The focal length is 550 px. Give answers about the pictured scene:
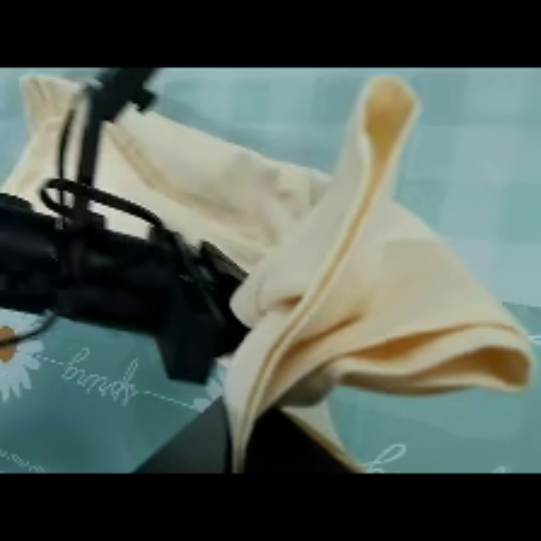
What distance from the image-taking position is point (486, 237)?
1.231 ft

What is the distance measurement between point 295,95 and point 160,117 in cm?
13.7

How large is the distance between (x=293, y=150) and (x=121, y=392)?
0.27 meters

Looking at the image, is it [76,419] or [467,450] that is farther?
[76,419]

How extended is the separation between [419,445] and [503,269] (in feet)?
0.44

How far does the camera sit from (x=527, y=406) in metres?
0.36

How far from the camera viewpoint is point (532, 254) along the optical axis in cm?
36.1

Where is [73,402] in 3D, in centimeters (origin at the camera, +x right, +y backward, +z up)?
(-16.2, -55.6, -10.2)

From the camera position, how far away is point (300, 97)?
454mm

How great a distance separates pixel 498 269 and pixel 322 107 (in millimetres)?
186

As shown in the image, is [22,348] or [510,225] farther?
[22,348]

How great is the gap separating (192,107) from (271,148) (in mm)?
98

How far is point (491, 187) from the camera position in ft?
1.23

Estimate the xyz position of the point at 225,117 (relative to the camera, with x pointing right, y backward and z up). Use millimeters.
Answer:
(-8, -490, 162)

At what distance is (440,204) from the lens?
392 mm

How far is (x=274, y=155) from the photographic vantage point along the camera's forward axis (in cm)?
46.1

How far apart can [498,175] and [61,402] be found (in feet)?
1.46

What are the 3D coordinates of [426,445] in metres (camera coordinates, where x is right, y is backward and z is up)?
(0.134, -0.387, -0.101)

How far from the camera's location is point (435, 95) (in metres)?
0.40

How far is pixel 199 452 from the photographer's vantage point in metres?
0.14
